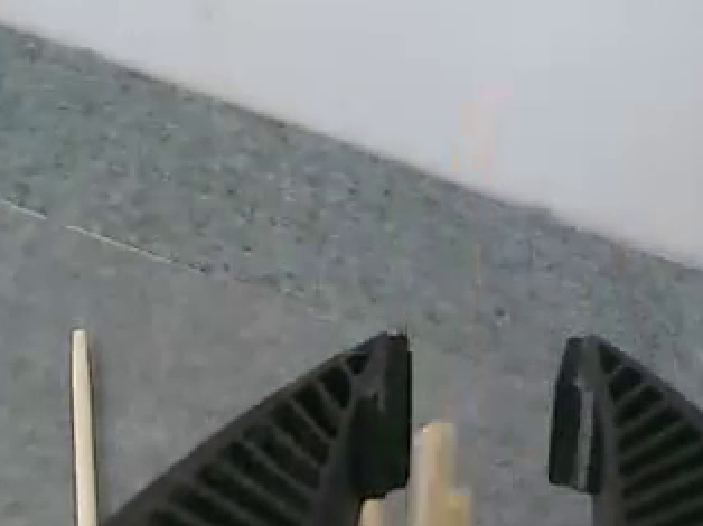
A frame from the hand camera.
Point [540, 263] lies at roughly 42.9 centimetres from the camera.
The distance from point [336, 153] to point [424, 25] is 6.8 centimetres.
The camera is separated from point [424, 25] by 43.1 centimetres.
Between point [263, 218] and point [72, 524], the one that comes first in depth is point [72, 524].
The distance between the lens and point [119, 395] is 36.8 centimetres.
